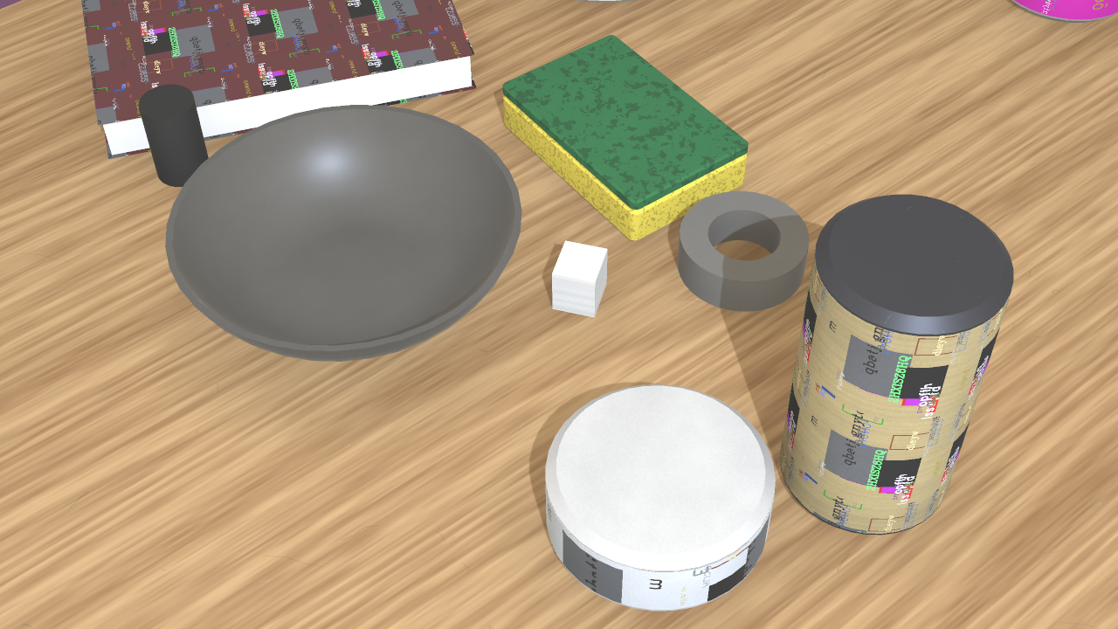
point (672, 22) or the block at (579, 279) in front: block at (579, 279)
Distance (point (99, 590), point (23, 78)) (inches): 12.7
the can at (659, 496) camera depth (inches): 20.9
